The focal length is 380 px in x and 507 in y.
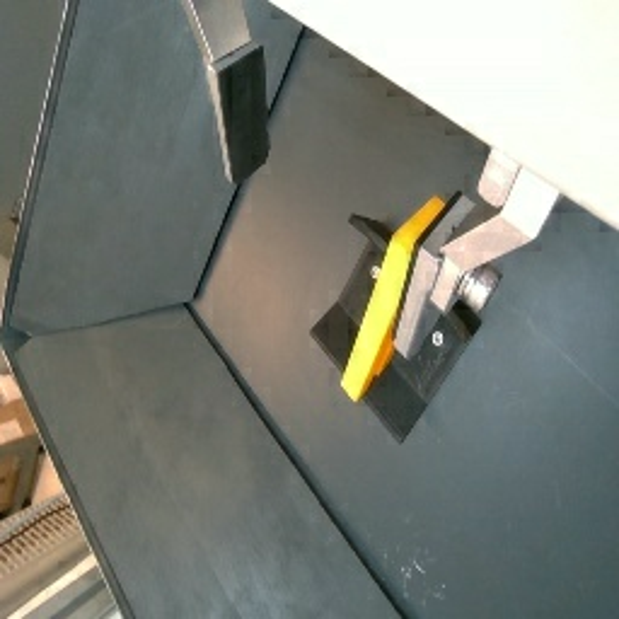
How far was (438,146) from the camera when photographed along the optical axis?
34.8 cm

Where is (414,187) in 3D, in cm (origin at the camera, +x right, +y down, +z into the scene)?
(10.8, -8.8, 36.2)

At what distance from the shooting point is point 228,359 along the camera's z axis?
494mm

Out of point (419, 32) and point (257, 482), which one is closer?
point (419, 32)

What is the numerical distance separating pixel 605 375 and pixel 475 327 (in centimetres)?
10.5

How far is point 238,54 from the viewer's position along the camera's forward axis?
139mm

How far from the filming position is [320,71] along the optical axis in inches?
15.88

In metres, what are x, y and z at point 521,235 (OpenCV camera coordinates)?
(0.056, -0.014, 0.096)

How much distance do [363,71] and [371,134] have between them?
0.158ft

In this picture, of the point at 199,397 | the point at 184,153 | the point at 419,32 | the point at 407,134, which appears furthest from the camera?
the point at 199,397

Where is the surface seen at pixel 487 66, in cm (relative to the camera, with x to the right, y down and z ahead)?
(3.7, -3.6, 7.4)

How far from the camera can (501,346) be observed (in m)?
0.33

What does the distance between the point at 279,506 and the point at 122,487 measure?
0.18 meters

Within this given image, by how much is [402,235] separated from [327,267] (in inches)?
7.01

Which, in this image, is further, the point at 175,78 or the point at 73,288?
the point at 73,288

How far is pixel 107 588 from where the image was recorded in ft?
1.43

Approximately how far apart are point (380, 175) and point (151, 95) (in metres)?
0.26

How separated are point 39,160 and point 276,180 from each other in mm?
270

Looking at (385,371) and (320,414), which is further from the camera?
(320,414)

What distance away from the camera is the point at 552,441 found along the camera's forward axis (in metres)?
0.32

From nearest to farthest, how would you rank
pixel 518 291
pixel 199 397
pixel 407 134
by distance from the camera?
pixel 518 291 → pixel 407 134 → pixel 199 397

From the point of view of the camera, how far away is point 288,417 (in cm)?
45.1

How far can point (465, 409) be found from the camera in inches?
13.81
